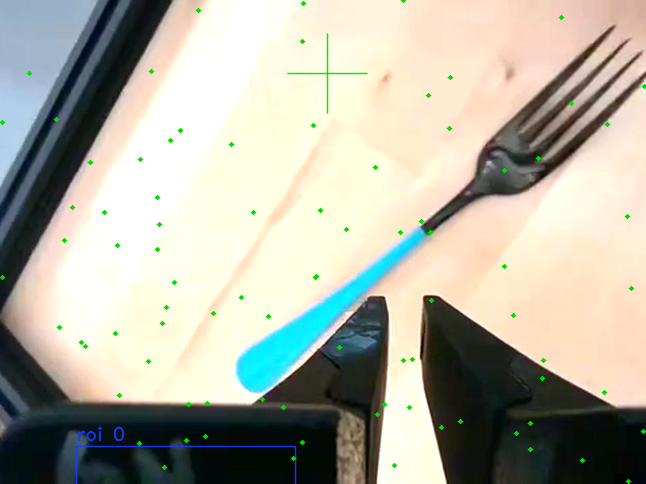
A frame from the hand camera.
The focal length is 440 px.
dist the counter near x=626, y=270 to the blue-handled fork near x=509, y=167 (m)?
0.059
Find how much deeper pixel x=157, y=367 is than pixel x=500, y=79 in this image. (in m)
0.059
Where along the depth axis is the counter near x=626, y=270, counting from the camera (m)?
0.156
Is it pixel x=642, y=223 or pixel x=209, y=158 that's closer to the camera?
pixel x=642, y=223
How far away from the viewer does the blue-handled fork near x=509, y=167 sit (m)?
0.174
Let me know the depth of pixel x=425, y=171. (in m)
0.189
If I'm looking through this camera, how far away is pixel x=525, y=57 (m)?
0.175
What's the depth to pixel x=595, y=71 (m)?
0.163
